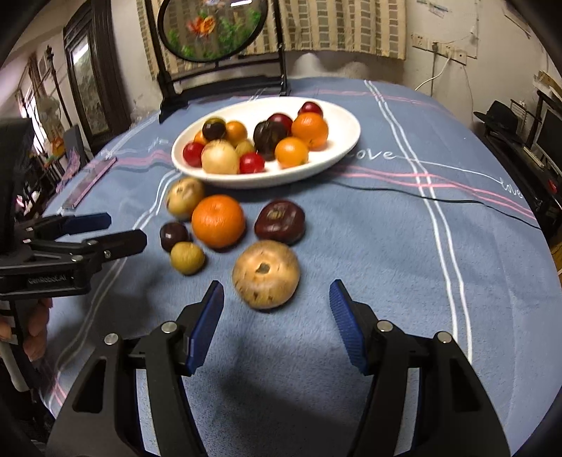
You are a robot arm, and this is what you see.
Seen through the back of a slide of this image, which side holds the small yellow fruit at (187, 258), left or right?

Right.

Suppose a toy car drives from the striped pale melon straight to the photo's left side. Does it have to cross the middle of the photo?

No.

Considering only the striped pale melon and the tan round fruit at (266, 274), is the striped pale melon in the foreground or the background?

The background.

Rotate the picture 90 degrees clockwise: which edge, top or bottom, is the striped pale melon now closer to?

Top.

